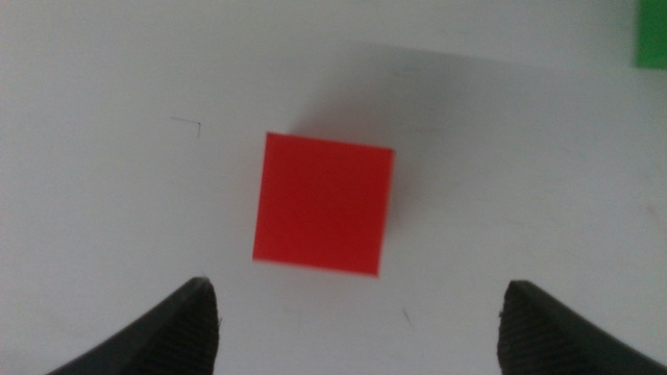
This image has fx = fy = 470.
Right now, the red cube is 7.2 cm from the gripper tips.
